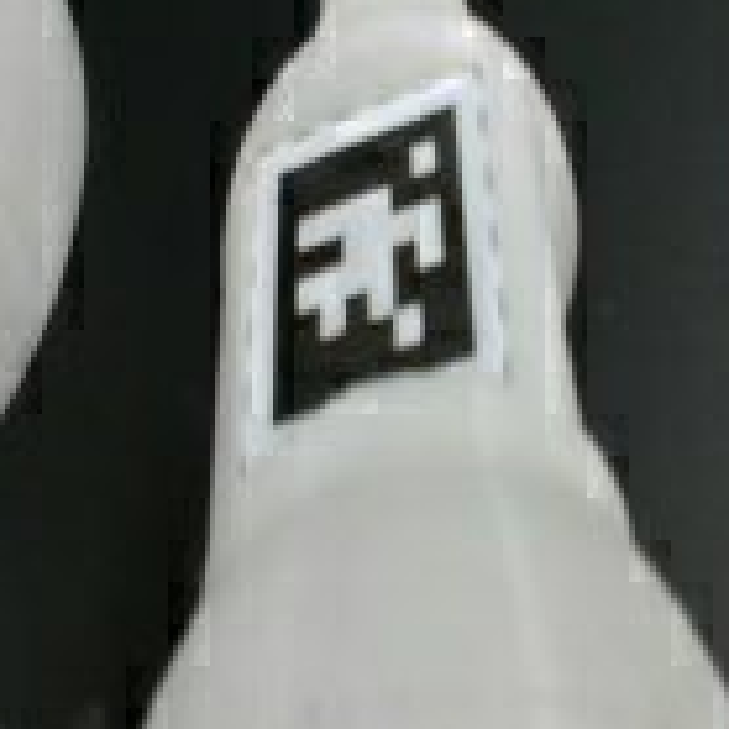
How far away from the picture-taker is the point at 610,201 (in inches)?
5.32

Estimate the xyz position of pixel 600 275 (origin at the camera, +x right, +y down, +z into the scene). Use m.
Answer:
(0.038, -0.008, 0.131)

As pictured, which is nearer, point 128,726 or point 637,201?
point 128,726

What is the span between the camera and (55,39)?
13.8cm

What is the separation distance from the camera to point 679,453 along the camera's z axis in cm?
12.1

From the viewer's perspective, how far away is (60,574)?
0.120 m

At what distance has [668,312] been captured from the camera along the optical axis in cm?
12.8

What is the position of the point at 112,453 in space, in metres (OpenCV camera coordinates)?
(-0.038, 0.008, 0.126)

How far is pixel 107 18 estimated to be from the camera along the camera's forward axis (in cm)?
15.3

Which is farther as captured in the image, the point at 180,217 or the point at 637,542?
the point at 180,217

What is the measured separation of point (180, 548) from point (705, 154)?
3.62 inches

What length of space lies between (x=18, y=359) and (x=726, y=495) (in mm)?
107

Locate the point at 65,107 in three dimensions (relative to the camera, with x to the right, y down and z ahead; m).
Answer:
(-0.049, -0.024, 0.139)

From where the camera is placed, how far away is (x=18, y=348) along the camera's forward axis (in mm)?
130

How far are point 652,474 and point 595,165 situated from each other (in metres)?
0.033

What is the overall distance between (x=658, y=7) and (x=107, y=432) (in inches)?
4.05

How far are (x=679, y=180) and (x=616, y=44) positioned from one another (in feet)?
0.063

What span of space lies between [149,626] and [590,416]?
0.218ft

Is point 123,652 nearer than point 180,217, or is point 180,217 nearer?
point 123,652

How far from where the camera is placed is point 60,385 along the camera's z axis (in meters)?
0.130

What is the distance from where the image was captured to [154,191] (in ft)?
0.461
